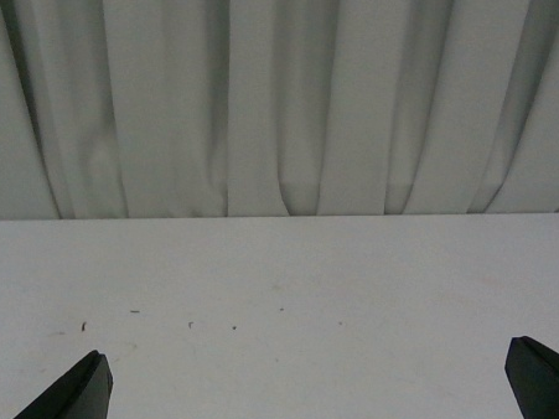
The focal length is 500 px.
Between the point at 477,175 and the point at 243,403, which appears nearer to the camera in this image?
the point at 243,403

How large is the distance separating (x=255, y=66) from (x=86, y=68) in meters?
0.19

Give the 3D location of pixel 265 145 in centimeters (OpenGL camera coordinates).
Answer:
(-1.8, 7.8, -61.4)

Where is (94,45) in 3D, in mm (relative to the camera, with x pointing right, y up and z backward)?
(-207, 184, -552)

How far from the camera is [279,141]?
632mm

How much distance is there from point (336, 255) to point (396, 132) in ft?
0.56

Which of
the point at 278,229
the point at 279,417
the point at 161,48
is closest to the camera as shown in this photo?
the point at 279,417

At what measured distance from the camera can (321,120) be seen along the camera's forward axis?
2.046 ft

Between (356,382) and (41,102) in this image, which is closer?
(356,382)

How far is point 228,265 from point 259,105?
198mm

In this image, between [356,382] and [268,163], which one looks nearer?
[356,382]

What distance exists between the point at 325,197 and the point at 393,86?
16.3cm

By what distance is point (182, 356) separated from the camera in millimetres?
466

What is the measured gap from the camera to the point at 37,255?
62.5 cm

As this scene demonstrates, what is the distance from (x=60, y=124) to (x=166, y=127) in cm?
12.7

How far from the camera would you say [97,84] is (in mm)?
573

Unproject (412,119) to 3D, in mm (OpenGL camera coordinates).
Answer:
(161, 109, -622)

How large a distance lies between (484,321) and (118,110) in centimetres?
47.3

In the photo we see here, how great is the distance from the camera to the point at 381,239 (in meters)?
0.69

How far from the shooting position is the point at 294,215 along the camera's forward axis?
0.70 metres

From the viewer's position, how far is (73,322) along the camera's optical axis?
0.50 meters

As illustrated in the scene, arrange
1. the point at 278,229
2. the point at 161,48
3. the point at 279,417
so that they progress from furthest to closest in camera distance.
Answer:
the point at 278,229 → the point at 161,48 → the point at 279,417

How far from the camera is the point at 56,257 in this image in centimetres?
62.3
